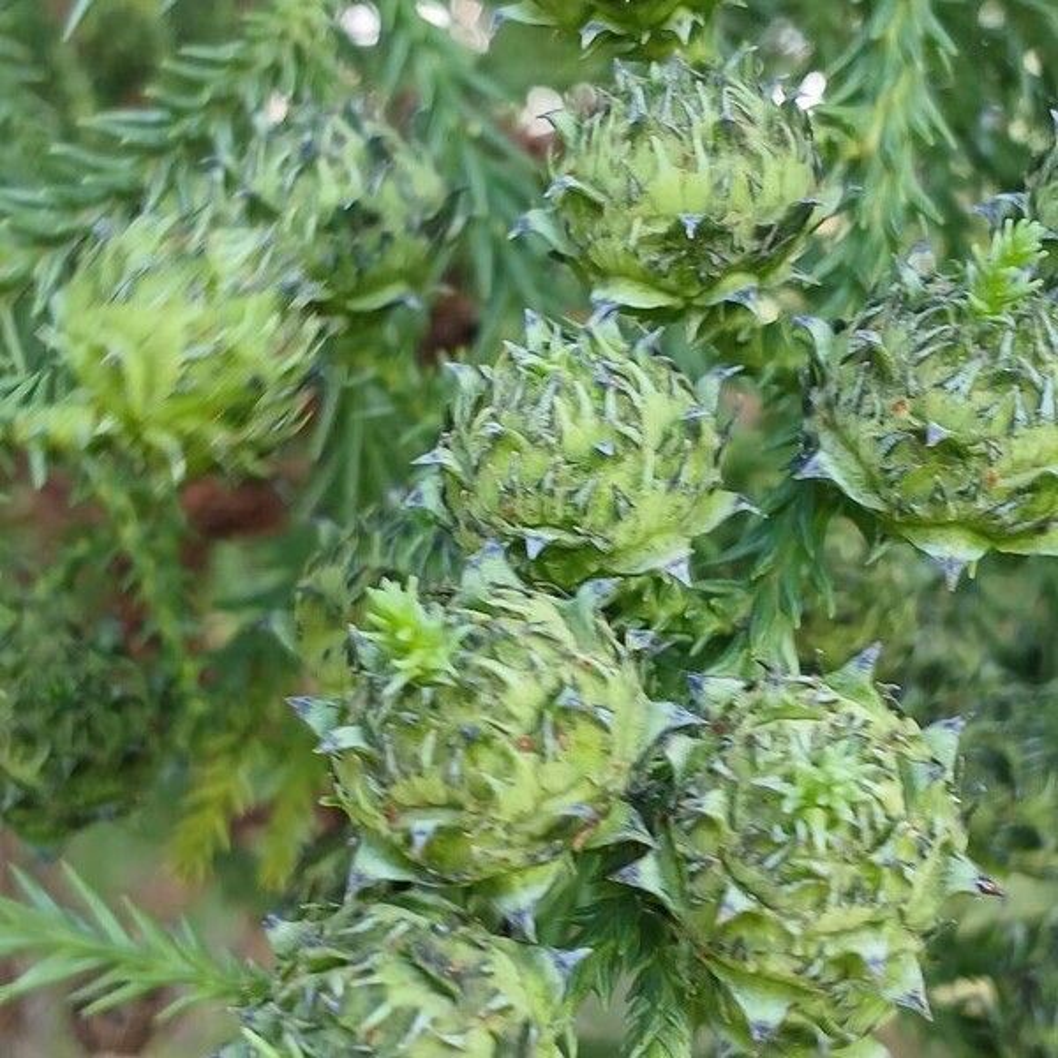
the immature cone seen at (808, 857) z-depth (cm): 13
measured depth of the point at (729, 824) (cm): 13
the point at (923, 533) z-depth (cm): 14
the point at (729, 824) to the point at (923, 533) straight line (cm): 3
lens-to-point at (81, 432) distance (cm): 15
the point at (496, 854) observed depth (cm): 13
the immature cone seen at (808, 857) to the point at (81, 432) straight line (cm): 6
